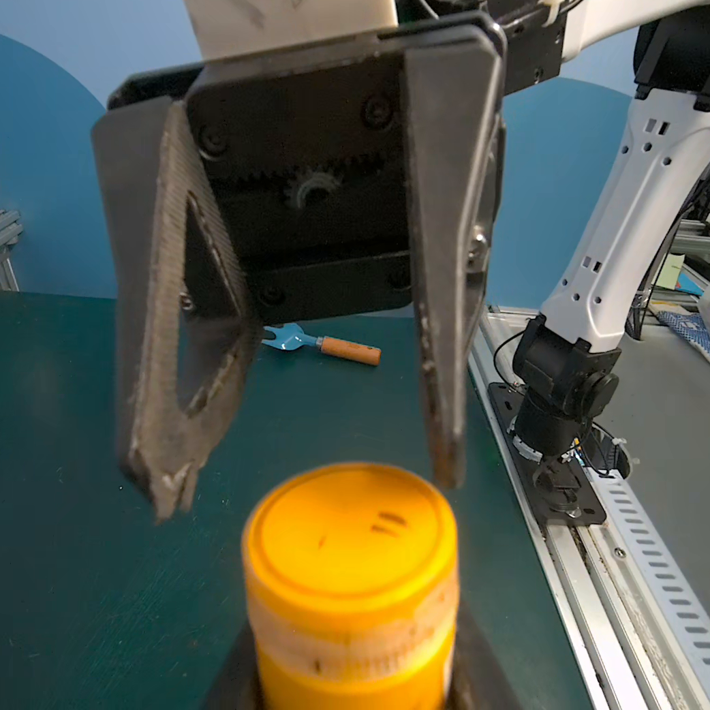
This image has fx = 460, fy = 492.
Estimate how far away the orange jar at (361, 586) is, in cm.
6.3
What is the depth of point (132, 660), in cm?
31.5
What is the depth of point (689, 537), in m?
0.447
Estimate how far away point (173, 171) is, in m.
0.100
